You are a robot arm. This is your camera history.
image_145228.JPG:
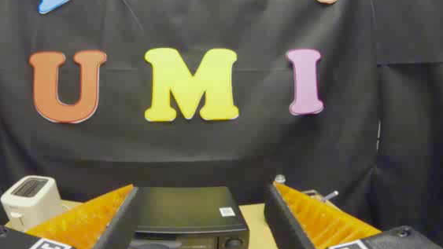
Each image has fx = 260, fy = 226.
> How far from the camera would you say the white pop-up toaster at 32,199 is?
About 53 centimetres
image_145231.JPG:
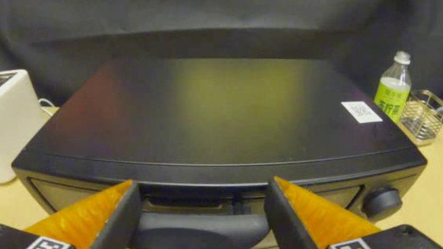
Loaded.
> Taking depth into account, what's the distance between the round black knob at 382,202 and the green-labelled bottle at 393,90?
About 28 centimetres
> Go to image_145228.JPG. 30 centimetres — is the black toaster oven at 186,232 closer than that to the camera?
No
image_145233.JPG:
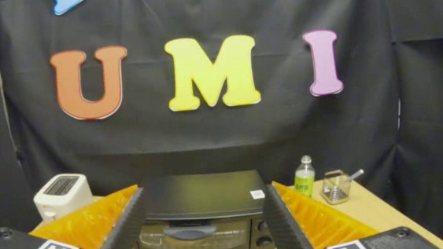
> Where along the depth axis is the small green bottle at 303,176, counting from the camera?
About 73 centimetres
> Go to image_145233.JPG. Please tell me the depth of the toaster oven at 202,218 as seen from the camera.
About 49 centimetres
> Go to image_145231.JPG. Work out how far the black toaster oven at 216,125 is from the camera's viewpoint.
About 20 centimetres
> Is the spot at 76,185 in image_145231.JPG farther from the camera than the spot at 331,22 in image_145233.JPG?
No
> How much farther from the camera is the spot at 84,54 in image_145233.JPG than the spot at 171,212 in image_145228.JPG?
35 centimetres
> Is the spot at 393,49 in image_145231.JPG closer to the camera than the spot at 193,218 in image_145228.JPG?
No
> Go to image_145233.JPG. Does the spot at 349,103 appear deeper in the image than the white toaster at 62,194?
Yes
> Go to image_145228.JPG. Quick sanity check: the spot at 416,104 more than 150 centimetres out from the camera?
No
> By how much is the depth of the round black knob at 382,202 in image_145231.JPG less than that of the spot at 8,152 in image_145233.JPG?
64 centimetres
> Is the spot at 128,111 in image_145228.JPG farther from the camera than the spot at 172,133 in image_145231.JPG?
Yes
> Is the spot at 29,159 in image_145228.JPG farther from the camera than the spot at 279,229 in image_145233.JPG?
Yes
